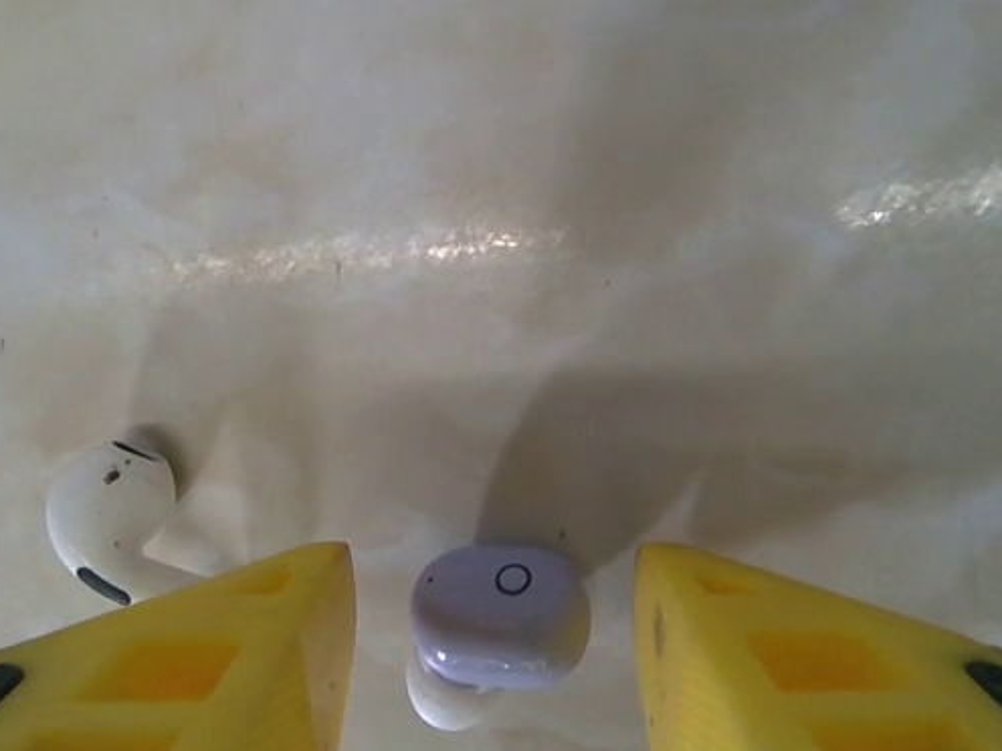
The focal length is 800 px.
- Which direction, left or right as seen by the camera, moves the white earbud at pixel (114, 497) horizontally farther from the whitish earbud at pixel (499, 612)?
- left
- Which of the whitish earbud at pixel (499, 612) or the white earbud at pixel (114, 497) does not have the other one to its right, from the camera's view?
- the whitish earbud
